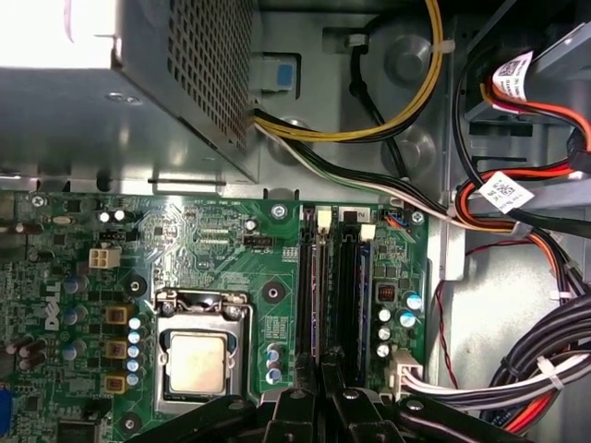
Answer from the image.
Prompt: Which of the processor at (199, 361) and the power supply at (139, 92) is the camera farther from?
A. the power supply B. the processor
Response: B.

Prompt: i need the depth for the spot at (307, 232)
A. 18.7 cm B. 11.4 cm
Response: A.

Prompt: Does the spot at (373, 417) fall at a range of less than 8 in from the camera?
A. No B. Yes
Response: B.

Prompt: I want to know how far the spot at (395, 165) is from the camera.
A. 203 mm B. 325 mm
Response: A.

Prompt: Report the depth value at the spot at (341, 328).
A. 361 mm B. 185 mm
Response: B.

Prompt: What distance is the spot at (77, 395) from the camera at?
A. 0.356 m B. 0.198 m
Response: B.

